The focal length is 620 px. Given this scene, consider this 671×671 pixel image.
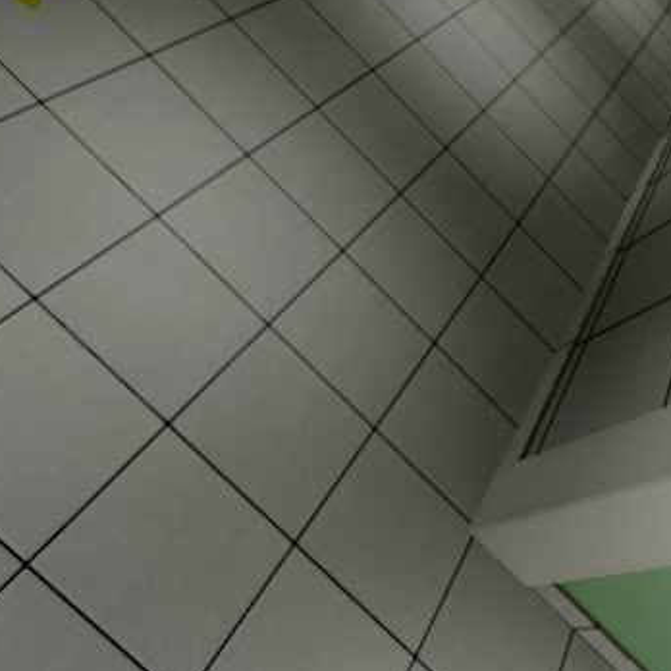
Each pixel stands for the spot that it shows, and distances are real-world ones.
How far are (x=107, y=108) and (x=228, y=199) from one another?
1.61ft

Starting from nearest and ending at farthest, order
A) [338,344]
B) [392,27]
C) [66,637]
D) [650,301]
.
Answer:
[66,637], [338,344], [650,301], [392,27]

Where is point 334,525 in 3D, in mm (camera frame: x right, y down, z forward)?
(-7, 582, 1840)

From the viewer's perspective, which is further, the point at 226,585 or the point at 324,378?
the point at 324,378

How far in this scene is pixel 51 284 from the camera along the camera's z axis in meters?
1.72

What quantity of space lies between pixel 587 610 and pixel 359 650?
0.86 metres

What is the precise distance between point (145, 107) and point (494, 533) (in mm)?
1884

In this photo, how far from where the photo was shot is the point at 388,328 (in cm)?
232

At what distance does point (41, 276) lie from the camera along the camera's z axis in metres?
1.72

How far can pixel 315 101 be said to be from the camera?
2682mm

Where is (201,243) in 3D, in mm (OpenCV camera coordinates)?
(-449, -296, 2051)

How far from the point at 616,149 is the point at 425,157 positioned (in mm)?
1740

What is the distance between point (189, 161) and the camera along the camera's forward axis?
2182 millimetres

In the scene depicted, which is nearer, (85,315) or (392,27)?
(85,315)

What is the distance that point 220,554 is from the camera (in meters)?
1.63

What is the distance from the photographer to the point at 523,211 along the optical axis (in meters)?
3.14

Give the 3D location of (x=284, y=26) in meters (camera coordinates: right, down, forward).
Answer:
(-0.23, -1.35, 2.80)

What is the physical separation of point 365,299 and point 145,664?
141 cm

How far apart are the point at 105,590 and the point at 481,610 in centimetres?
119

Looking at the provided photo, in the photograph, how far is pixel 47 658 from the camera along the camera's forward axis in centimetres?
132

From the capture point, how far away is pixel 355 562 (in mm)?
1821

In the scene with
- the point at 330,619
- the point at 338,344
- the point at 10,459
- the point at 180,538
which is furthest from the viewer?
the point at 338,344

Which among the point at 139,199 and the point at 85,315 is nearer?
the point at 85,315
